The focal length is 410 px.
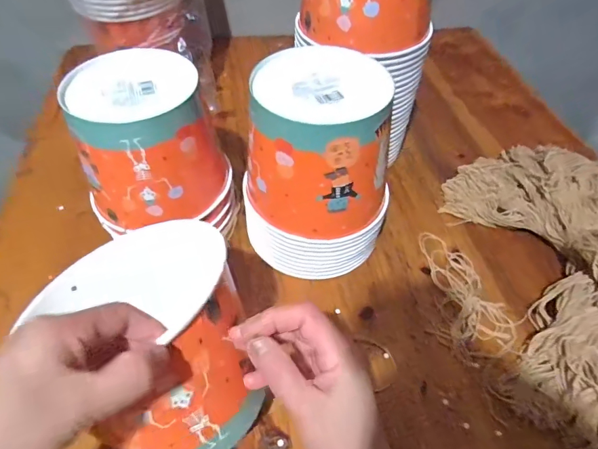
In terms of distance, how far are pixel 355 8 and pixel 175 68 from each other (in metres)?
0.196

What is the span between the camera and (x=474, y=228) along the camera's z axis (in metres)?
0.522

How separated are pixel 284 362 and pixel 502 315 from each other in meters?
0.304

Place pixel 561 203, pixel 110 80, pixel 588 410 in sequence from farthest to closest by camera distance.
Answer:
pixel 561 203
pixel 110 80
pixel 588 410

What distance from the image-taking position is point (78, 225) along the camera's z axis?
1.825ft

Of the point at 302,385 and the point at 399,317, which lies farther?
the point at 399,317

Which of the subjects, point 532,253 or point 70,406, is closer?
point 70,406

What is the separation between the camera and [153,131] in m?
0.382

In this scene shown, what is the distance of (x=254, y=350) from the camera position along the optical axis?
26.3 cm

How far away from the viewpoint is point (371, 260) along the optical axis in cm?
49.5

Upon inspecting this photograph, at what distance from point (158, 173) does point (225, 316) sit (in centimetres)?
18.3

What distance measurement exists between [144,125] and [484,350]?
40.2 centimetres

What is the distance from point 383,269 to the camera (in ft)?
1.596

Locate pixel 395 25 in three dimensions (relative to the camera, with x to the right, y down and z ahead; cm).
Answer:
(10.1, -20.8, 42.6)

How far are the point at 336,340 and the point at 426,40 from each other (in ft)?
1.245

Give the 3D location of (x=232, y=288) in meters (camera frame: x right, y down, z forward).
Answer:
(-0.053, 0.052, 0.329)

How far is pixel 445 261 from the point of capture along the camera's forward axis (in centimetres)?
49.6

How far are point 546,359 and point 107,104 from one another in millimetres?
494

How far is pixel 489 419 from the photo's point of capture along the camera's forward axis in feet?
1.263

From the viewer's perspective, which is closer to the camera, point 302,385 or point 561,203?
point 302,385

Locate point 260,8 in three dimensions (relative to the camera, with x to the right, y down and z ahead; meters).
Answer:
(-0.079, -0.436, 0.827)

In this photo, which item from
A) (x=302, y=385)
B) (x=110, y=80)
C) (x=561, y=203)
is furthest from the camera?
(x=561, y=203)

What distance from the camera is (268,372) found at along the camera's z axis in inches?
10.22
